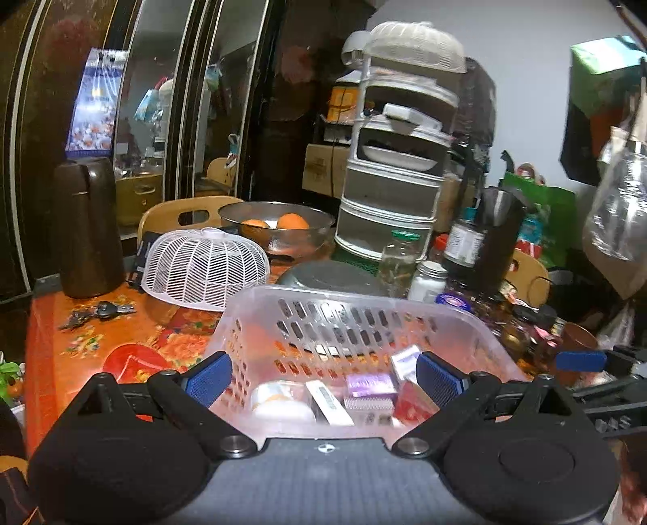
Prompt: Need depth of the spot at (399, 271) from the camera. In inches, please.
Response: 23.9 in.

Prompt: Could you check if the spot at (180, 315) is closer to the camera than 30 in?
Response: yes

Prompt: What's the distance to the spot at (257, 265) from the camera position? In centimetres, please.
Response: About 46.6 cm.

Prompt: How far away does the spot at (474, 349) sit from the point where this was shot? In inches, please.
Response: About 12.3 in.

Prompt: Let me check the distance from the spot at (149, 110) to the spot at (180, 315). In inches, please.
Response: Just about 83.8 in.

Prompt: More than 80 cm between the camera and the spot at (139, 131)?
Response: yes

